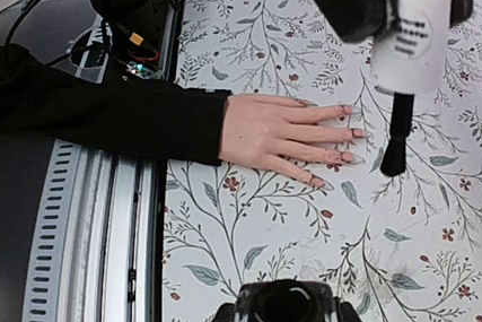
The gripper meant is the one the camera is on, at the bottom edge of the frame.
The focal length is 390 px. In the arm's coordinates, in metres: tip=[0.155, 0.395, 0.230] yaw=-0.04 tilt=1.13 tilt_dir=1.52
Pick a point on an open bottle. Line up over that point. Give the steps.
Open bottle: pixel (286, 305)
Spot straight below the gripper: (286, 318)
Error right in the picture ≈ -0.001 m
Error up in the picture ≈ 0.000 m
Picture right, in the arm's axes = (cos(yaw), sin(yaw)) = (cos(-0.04), sin(-0.04)) = (0.999, -0.040)
Picture up, in the arm's axes = (-sin(yaw), cos(yaw)) = (0.040, 0.999)
Move = error right × picture right + error up × picture up = -0.001 × (0.999, -0.040) + 0.000 × (0.040, 0.999) = (-0.001, 0.000) m
Target = tip + move = (0.155, 0.395) + (-0.001, 0.000) = (0.154, 0.395) m
Length of the move = √((-0.001)² + 0.000²) = 0.001 m
Lined up before moving (within 0.02 m)? 0.001 < 0.02, so yes
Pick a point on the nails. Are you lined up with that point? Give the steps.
Nails: pixel (357, 133)
Spot straight below the gripper: (286, 318)
Error right in the picture ≈ 0.078 m
Error up in the picture ≈ 0.217 m
Picture right, in the arm's axes = (cos(yaw), sin(yaw)) = (cos(-0.04), sin(-0.04)) = (0.999, -0.040)
Picture up, in the arm's axes = (-sin(yaw), cos(yaw)) = (0.040, 0.999)
Move = error right × picture right + error up × picture up = 0.078 × (0.999, -0.040) + 0.217 × (0.040, 0.999) = (0.087, 0.214) m
Target = tip + move = (0.155, 0.395) + (0.087, 0.214) = (0.242, 0.609) m
Length of the move = √(0.087² + 0.214²) = 0.231 m
Lined up (within 0.02 m)? 0.231 ≥ 0.02, so no
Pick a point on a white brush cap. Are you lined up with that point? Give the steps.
White brush cap: pixel (418, 0)
Spot straight below the gripper: (286, 318)
Error right in the picture ≈ 0.024 m
Error up in the picture ≈ 0.039 m
Picture right, in the arm's axes = (cos(yaw), sin(yaw)) = (cos(-0.04), sin(-0.04)) = (0.999, -0.040)
Picture up, in the arm's axes = (-sin(yaw), cos(yaw)) = (0.040, 0.999)
Move = error right × picture right + error up × picture up = 0.024 × (0.999, -0.040) + 0.039 × (0.040, 0.999) = (0.026, 0.038) m
Target = tip + move = (0.155, 0.395) + (0.026, 0.038) = (0.181, 0.433) m
Length of the move = √(0.026² + 0.038²) = 0.046 m
Lined up (within 0.02 m)? 0.046 ≥ 0.02, so no
